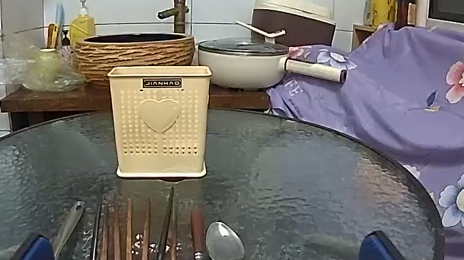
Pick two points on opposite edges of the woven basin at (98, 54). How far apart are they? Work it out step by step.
Actual size ≈ 36.7 cm
Opposite edges: (75, 61), (192, 56)
Apparent size = √((192 − 75)² + (61 − 56)²) = 117 px
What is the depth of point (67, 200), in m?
0.487
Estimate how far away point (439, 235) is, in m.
0.395
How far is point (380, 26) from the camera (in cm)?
129.5
